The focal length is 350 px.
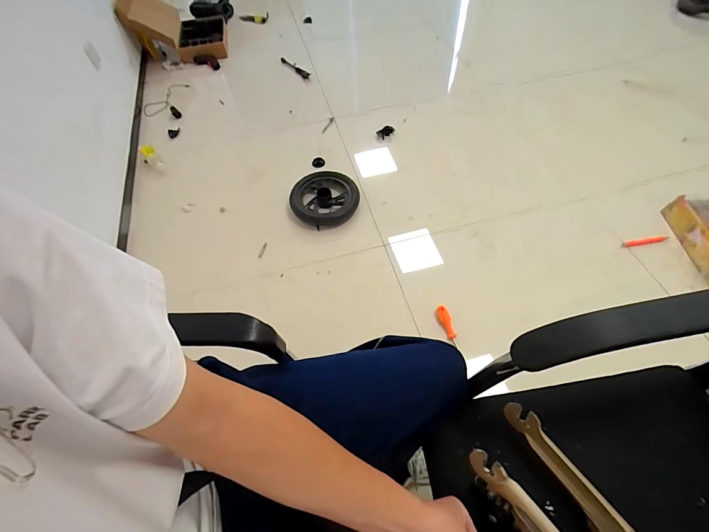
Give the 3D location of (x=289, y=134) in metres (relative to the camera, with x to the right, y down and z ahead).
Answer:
(-0.336, -0.683, 1.822)

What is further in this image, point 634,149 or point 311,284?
point 634,149

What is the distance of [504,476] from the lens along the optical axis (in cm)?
41.4

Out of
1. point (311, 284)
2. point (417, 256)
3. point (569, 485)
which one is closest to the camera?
point (569, 485)

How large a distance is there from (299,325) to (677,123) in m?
2.077

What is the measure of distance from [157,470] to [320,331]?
0.798 meters

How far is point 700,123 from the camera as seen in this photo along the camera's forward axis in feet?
5.575

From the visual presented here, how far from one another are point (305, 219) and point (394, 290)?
1.521 feet

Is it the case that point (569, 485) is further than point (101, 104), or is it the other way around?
point (101, 104)

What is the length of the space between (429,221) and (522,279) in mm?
385

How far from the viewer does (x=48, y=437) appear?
226mm

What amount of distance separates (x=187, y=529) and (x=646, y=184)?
178.8cm

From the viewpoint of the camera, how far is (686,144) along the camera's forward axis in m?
1.617

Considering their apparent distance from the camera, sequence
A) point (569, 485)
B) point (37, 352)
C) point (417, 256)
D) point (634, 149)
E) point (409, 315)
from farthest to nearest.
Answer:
point (634, 149)
point (417, 256)
point (409, 315)
point (569, 485)
point (37, 352)

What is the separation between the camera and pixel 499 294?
126.1 centimetres

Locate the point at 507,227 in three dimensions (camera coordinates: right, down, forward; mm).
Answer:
(577, -146, 1322)

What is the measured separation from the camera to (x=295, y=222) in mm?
1345

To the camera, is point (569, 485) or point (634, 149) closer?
point (569, 485)

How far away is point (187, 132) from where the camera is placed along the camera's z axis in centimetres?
166.6

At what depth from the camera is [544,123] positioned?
1703mm

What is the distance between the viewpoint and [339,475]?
336 mm

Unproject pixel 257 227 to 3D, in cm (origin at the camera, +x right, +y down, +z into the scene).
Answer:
(-38.0, -14.9, 137.6)

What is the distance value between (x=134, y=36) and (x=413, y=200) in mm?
1620
